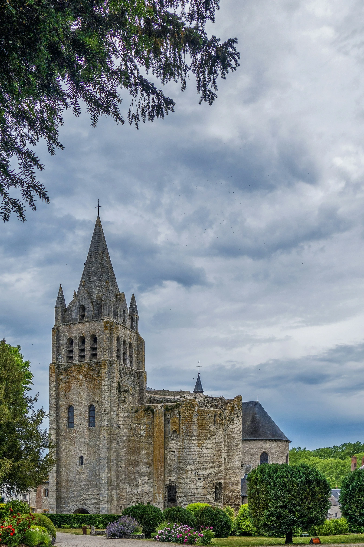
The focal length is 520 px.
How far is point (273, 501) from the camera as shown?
2483cm

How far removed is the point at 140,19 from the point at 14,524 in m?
15.4

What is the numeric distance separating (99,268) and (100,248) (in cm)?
188

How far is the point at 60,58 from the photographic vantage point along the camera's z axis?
27.1 feet

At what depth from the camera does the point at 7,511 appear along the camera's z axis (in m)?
18.1

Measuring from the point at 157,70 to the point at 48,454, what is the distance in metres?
23.7

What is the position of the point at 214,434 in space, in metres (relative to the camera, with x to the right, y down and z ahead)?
(2.38, 11.74, 37.81)

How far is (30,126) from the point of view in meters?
8.95

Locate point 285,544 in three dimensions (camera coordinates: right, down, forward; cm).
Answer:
(494, 1290, 2459)

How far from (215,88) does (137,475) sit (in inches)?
1351

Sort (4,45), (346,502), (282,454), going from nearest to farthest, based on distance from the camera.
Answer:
(4,45) < (346,502) < (282,454)

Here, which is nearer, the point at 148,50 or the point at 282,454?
the point at 148,50

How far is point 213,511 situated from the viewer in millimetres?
27688

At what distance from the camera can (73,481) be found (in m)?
39.7

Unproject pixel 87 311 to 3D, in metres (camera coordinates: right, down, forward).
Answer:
(-7.96, 3.25, 43.59)

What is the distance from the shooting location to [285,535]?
2662cm

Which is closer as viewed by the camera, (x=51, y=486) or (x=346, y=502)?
(x=346, y=502)

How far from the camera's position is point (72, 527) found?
1406 inches

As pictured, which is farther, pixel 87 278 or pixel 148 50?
pixel 87 278

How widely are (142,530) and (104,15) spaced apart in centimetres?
2487

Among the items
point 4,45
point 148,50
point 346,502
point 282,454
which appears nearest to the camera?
point 4,45

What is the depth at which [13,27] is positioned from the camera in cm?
758

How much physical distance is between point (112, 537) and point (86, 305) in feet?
70.5
